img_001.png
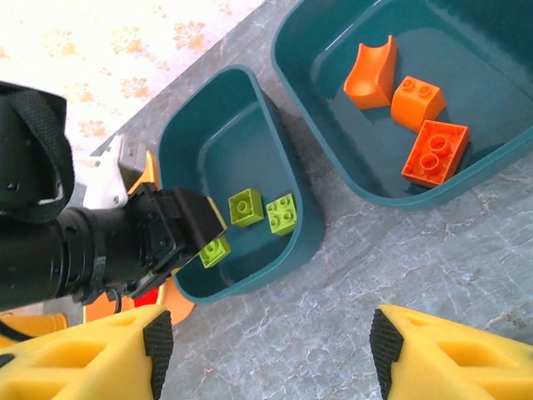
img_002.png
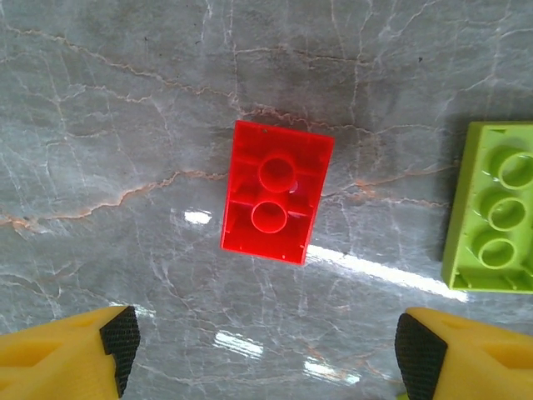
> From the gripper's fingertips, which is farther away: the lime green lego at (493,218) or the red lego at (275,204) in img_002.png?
the lime green lego
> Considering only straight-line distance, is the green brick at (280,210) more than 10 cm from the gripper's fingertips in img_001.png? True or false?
true
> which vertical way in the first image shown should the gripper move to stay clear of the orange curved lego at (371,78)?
down
